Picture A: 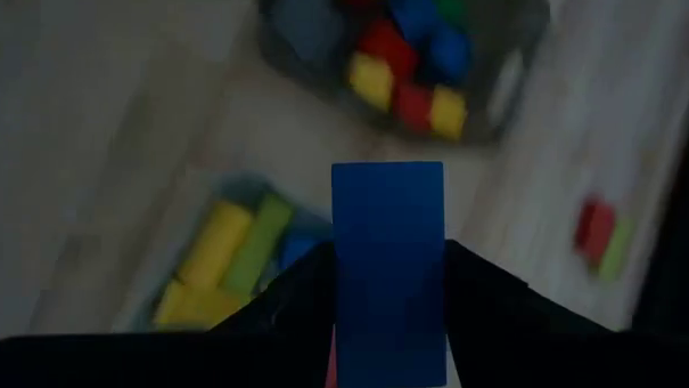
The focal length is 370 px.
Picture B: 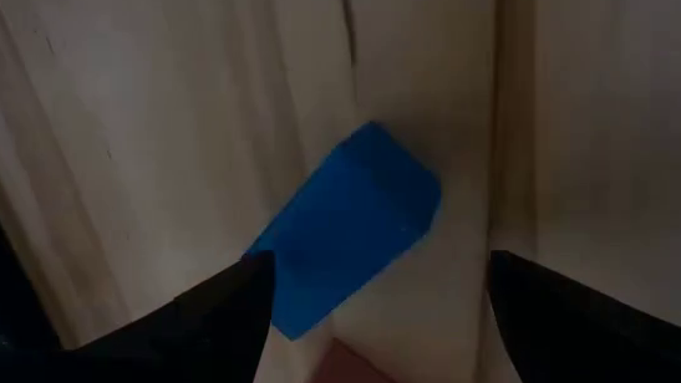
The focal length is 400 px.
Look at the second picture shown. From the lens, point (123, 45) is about 13.9 centimetres away.
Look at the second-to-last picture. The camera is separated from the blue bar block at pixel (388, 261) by 9.6 centimetres.
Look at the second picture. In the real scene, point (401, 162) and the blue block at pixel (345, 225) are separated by 2.5 centimetres, point to point.
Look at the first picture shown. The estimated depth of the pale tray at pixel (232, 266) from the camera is 26.0 centimetres.
